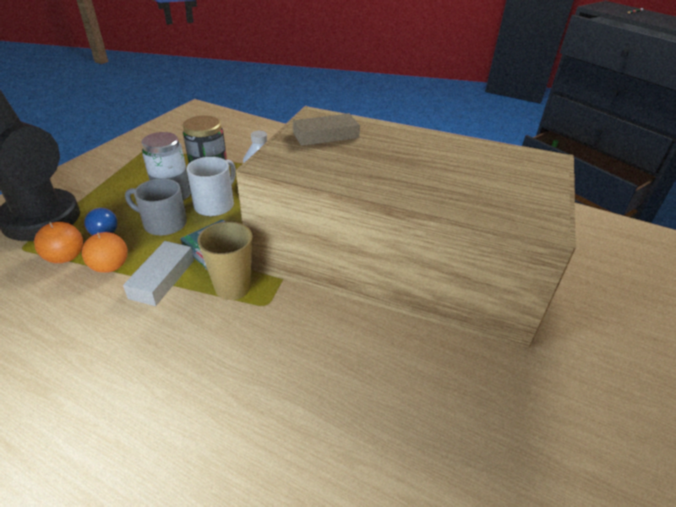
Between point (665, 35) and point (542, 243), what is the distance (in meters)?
1.73

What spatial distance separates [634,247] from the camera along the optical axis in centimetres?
94.8

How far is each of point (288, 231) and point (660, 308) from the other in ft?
2.14

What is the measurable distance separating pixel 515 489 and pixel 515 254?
0.29 meters

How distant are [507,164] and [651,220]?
1760 millimetres

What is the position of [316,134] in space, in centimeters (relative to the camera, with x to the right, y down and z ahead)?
(-3.6, -20.1, 80.0)

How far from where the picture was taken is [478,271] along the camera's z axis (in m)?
0.68

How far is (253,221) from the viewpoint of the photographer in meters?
0.79

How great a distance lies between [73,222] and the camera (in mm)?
940

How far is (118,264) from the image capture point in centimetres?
82.7

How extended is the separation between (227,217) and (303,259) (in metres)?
0.27

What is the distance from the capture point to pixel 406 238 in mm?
695

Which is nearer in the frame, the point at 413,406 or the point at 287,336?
the point at 413,406

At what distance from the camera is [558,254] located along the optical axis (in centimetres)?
62.2

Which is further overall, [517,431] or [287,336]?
[287,336]

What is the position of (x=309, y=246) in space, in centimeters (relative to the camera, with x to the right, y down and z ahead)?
(-4.6, -1.2, 77.3)

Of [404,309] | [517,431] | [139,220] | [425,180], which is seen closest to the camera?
[517,431]

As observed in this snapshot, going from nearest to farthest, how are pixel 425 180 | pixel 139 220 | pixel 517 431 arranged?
1. pixel 517 431
2. pixel 425 180
3. pixel 139 220

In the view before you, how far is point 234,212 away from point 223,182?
2.88 inches

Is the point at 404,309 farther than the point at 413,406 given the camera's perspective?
Yes

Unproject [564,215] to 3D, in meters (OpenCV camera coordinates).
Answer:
(0.321, -0.054, 0.670)

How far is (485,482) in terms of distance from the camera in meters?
0.58

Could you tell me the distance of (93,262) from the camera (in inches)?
31.62
